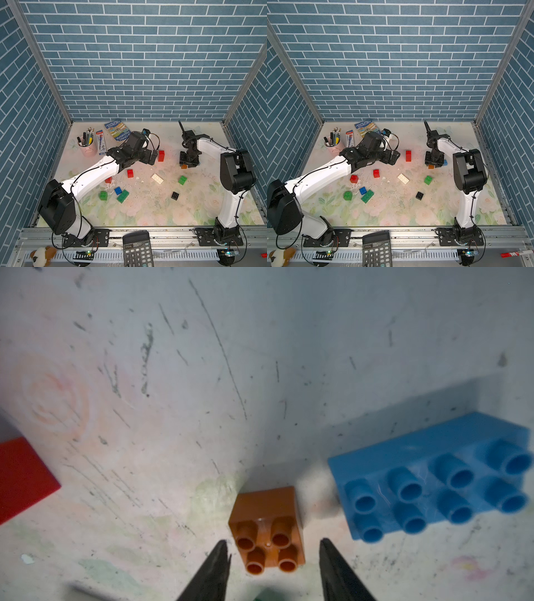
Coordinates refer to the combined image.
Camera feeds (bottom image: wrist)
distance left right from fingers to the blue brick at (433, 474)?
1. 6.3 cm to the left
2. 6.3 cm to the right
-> 2
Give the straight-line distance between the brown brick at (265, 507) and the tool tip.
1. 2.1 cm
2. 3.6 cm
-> 1
